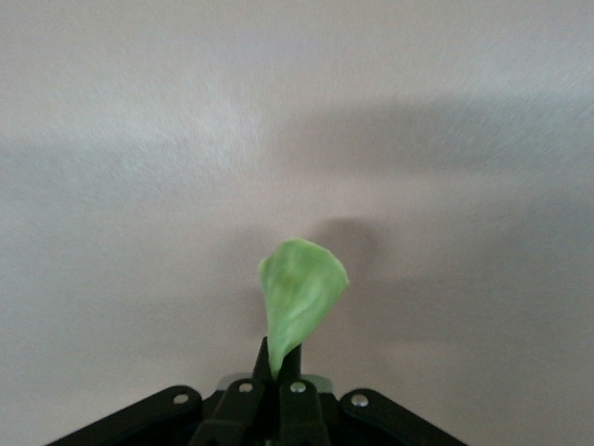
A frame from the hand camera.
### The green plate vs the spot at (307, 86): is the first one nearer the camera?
I can't answer that: there isn't a green plate in the photo.

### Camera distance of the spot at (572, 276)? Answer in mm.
About 178 mm.

